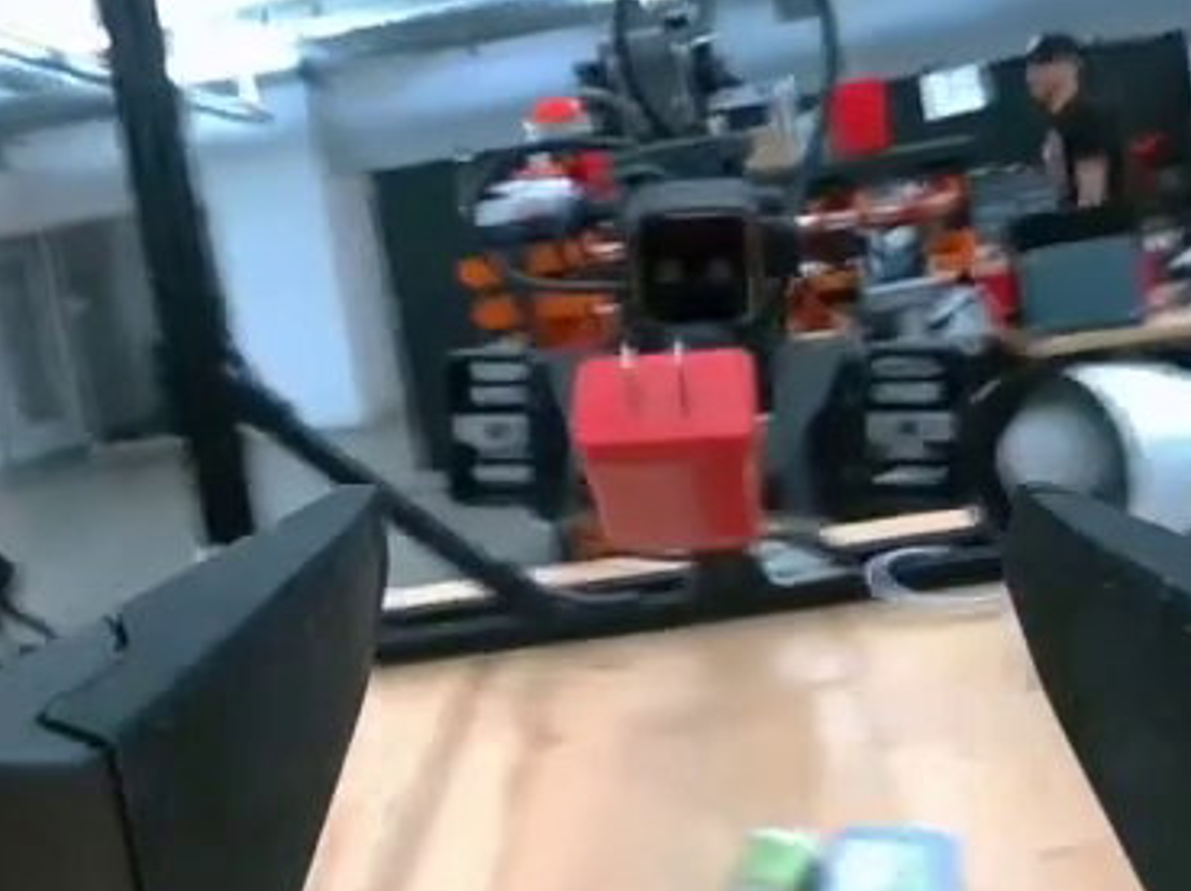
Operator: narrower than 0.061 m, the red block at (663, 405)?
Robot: yep
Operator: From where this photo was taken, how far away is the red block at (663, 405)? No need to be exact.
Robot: approximately 0.25 m
